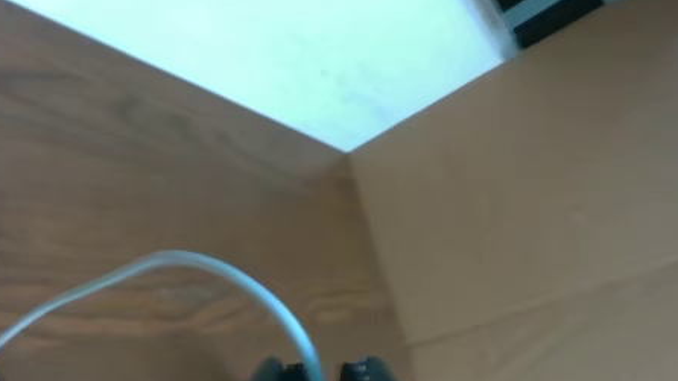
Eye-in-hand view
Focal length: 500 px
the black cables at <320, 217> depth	not in frame
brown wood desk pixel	<17, 134>
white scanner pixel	not in view
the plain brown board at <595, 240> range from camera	77 cm
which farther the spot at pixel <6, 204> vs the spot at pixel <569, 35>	the spot at pixel <569, 35>
